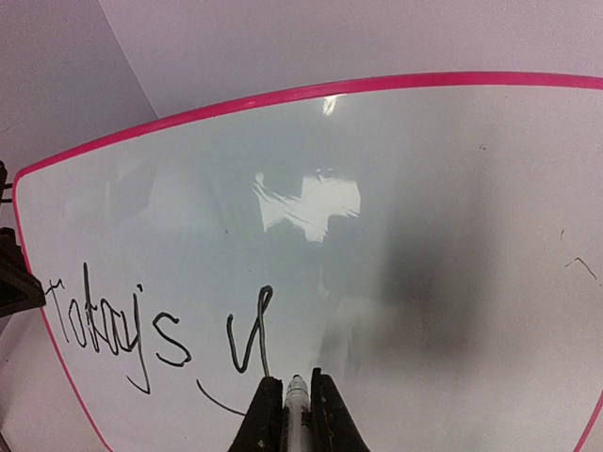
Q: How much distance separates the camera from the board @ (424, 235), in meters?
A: Close to 0.126m.
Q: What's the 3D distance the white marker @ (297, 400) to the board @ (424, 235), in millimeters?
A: approx 83mm
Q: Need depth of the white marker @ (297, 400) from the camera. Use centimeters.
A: Looks like 7.7cm.
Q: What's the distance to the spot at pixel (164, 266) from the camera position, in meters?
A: Approximately 0.164m.
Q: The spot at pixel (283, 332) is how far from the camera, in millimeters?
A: About 154mm from the camera.
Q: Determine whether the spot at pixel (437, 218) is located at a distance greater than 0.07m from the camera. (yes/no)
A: Yes
